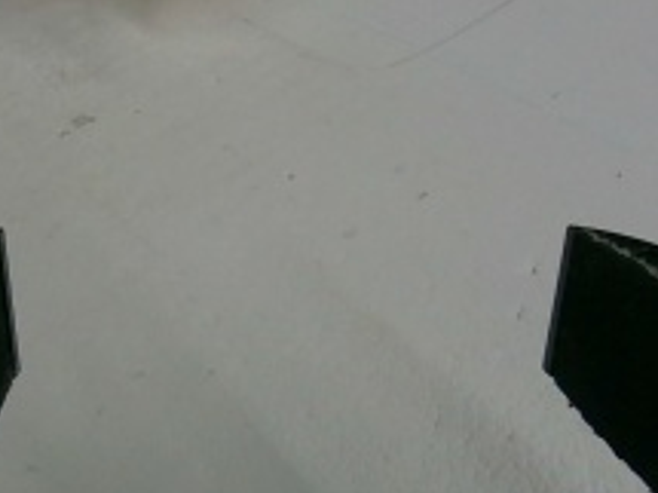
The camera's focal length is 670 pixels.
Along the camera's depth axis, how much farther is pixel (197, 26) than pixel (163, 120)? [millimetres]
About 51 millimeters.

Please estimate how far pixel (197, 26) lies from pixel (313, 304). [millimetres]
About 165 millimeters.

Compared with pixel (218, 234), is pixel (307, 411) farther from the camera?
No.

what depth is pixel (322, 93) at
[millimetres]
About 268 millimeters.

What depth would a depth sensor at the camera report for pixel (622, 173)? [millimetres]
About 252 millimeters.

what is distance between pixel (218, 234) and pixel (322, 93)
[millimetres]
About 89 millimeters.

